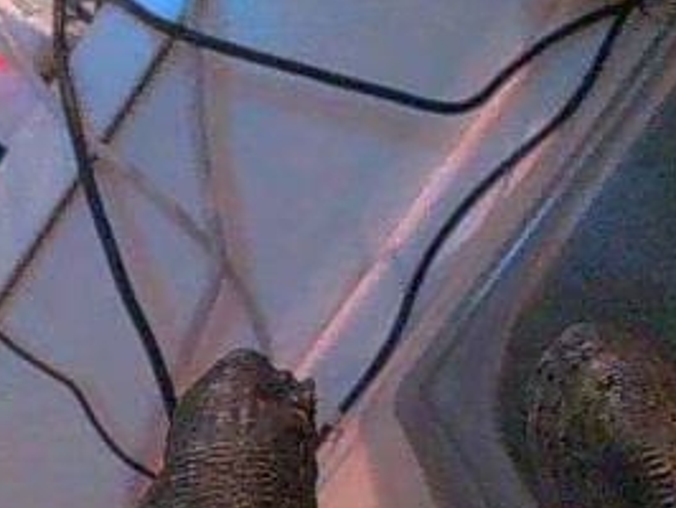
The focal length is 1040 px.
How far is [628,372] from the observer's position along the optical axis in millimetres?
90

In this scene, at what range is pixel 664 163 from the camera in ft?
1.56

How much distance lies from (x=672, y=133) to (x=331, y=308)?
206mm

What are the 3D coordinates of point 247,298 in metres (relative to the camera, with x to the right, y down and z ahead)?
(-0.049, 0.025, 0.565)

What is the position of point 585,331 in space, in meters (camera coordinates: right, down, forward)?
(0.024, 0.008, 0.098)

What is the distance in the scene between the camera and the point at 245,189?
55.3cm

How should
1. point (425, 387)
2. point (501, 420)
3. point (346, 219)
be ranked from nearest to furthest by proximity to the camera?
point (501, 420), point (425, 387), point (346, 219)

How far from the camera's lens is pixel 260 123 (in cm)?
54.5

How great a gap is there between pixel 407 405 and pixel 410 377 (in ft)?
0.07

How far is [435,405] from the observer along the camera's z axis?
47.3 cm

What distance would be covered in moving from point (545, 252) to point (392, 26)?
0.15m

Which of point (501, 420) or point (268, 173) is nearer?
point (501, 420)

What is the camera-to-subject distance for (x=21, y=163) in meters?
0.53

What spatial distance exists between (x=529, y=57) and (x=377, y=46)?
0.261 ft

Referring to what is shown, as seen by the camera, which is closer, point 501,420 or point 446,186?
point 501,420

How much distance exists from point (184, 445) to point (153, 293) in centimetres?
47.9

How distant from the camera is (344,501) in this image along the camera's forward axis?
1.636 feet

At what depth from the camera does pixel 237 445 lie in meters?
0.08

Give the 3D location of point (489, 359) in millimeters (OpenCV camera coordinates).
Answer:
(68, 48, 461)

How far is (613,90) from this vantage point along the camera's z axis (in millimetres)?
519

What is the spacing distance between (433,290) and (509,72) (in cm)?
12.6

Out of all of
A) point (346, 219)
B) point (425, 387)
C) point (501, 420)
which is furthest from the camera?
point (346, 219)
